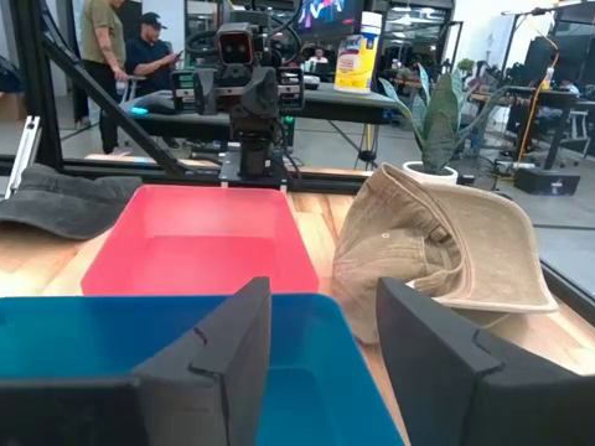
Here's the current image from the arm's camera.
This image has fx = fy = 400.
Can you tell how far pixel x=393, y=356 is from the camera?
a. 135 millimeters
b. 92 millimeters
b.
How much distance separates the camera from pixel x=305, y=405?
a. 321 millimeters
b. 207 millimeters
a.
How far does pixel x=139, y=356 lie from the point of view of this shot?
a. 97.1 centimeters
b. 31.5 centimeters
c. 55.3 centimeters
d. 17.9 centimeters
b.
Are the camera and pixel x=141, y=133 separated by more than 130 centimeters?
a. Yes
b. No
b.
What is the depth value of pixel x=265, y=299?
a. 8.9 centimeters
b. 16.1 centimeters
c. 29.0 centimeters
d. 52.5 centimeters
a.
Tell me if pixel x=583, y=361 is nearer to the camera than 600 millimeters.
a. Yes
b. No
a.
